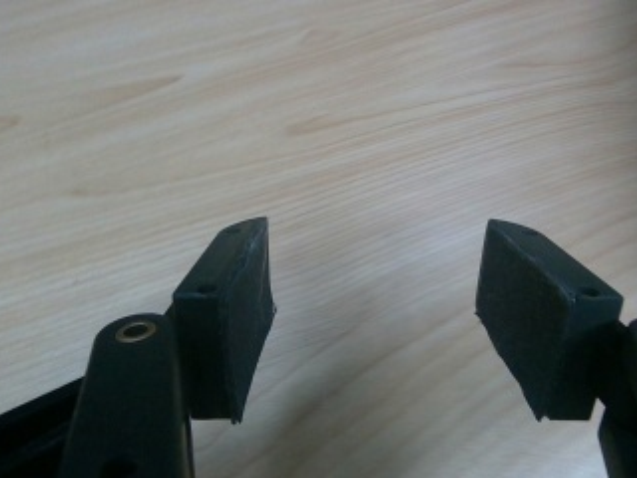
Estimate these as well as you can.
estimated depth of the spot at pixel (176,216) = 16.9 centimeters.
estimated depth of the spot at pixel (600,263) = 15.8 centimeters.
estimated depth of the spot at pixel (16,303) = 15.1 centimeters.
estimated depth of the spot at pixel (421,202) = 17.2 centimeters.
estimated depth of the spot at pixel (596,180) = 17.8 centimeters.
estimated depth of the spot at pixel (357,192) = 17.5 centimeters.
